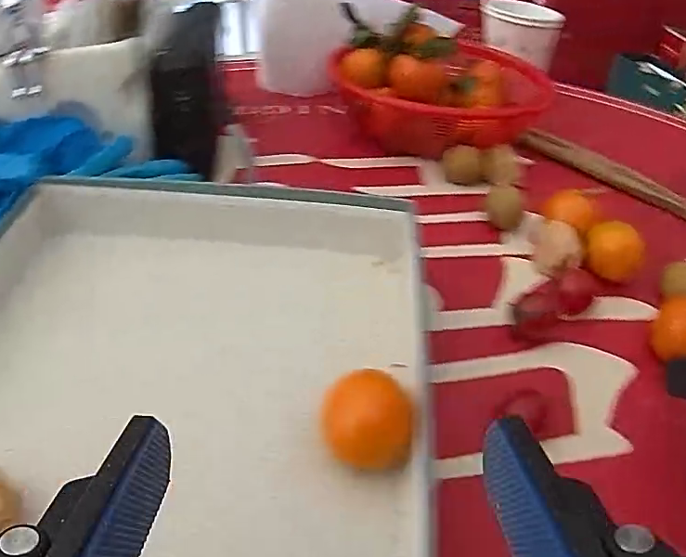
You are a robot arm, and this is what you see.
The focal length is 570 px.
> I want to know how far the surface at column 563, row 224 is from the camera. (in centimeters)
29.1 cm.
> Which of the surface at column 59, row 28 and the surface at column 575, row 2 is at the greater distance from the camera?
The surface at column 575, row 2.
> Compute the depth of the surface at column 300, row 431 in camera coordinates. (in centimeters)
21.4 cm.
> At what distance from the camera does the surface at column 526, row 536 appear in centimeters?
8.6 cm.
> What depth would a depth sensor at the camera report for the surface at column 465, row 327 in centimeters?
26.5 cm.
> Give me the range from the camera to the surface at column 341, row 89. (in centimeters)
37.9 cm.
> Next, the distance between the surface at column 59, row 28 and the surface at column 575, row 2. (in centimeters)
140.5 cm.
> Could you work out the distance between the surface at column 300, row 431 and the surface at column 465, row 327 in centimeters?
9.7 cm.
